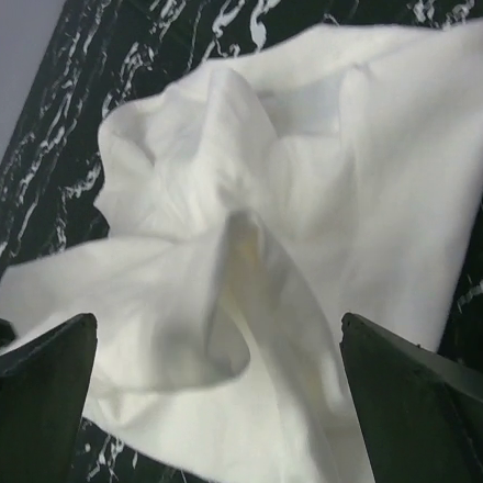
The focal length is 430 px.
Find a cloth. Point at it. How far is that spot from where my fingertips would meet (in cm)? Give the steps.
Where the fingertips would meet: at (215, 324), depth ≈ 14.9 cm
Cloth: at (295, 187), depth ≈ 22.6 cm
Forward = object depth − fingertip depth = 22.6 − 14.9 = 7.7 cm
Right of the fingertips ≈ 4.1 cm
Down from the fingertips ≈ -6.2 cm
Distance = √(forward² + right² + down²) = √(7.7² + 4.1² + (-6.2)²) = 10.7 cm
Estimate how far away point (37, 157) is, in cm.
51.0
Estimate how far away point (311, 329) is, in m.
0.174
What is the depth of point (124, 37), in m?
0.430
